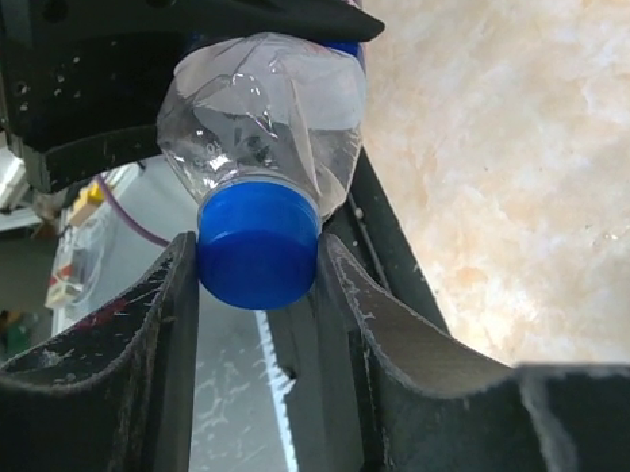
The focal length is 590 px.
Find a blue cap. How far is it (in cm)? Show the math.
Location: (258, 242)
Endpoints: (198, 244), (317, 244)
Size in the image = 317 - 198 = 119 px
Actual size ~ 2.7 cm
Distance = focal length * actual size / size in the image = 590 * 2.7 / 119 = 13.4 cm
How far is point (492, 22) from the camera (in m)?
0.444
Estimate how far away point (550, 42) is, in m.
0.396
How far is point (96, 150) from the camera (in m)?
0.207
